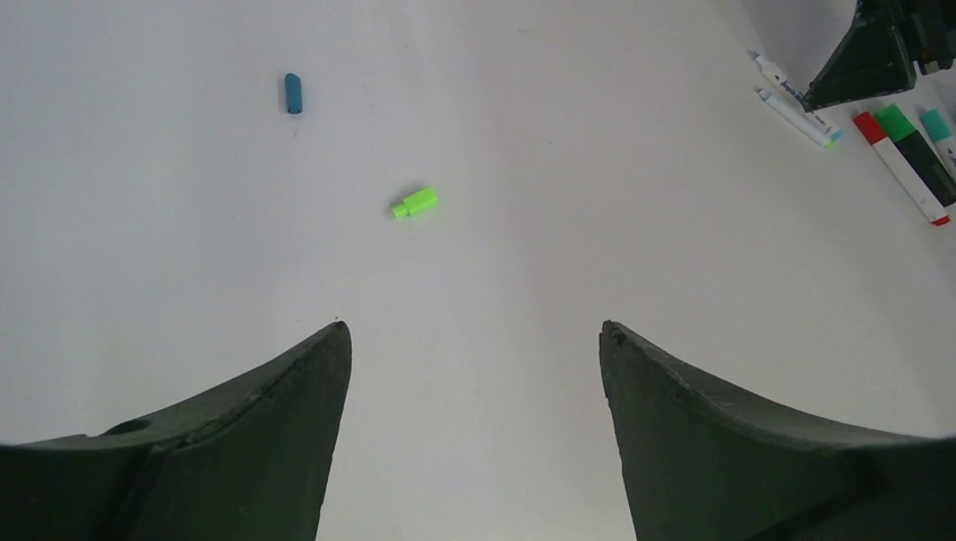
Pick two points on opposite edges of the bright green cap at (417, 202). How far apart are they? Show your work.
Real size ≈ 3.6 cm
Endpoints: (394, 214), (435, 194)
Apparent size = √((435 - 394)² + (214 - 194)²) = 46 px
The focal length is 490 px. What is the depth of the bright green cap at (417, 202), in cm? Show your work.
Distance from the camera = focal length × real size / apparent size = 490 × 3.6 / 46 = 38.3 cm
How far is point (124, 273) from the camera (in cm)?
34.7
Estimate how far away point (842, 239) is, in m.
0.422
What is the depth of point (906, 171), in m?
0.437
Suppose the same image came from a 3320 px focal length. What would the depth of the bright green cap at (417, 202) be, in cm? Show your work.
Distance from the camera = focal length × real size / apparent size = 3320 × 3.6 / 46 = 259.8 cm
